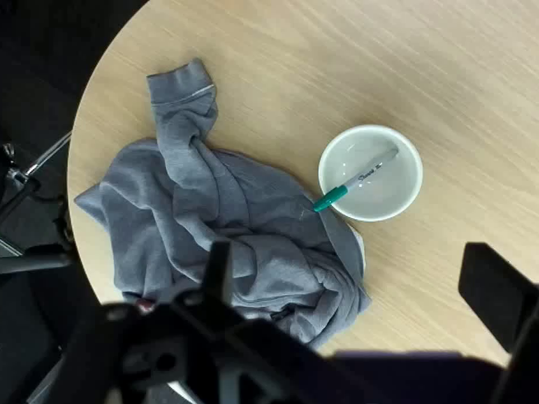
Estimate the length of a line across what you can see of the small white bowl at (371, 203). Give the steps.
Actual size ≈ 13.0 cm
Opposite edges: (318, 173), (422, 173)
Size in the image = 422 - 318 = 104 px
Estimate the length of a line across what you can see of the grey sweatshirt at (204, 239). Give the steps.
Actual size ≈ 30.6 cm
Opposite edges: (141, 297), (281, 171)
Size in the image = √((281 - 141)² + (297 - 171)²) = 188 px
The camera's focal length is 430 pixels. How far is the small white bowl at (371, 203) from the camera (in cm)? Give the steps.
Depth = focal length · actual size / size in the image = 430 · 13.0 / 104 = 53.8 cm
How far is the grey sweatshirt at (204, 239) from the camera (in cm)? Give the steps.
Depth = focal length · actual size / size in the image = 430 · 30.6 / 188 = 70.0 cm
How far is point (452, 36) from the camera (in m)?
0.520
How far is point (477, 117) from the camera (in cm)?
54.8
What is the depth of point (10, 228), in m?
1.854
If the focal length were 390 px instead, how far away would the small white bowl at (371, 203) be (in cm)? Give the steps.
Depth = focal length · actual size / size in the image = 390 · 13.0 / 104 = 48.8 cm
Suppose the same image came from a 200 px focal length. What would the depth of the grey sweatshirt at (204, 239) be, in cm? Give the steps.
Depth = focal length · actual size / size in the image = 200 · 30.6 / 188 = 32.6 cm
